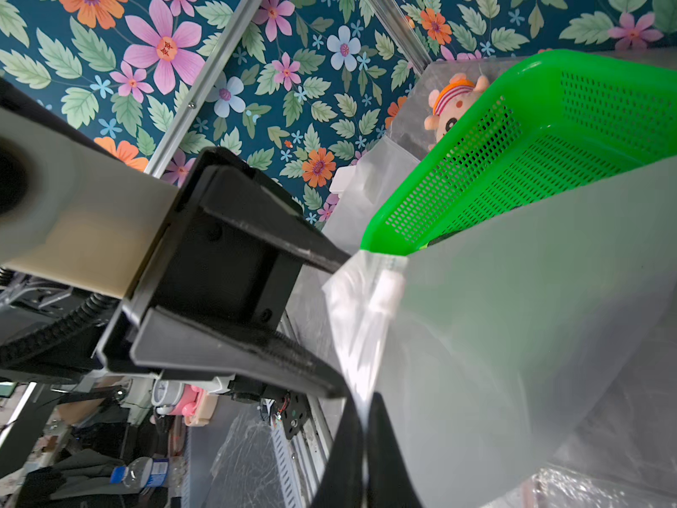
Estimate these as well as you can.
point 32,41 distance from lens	50.9 centimeters
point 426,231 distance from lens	50.2 centimeters
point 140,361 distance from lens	11.3 centimeters
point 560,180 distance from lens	36.6 centimeters
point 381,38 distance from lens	70.8 centimeters
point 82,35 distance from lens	52.5 centimeters
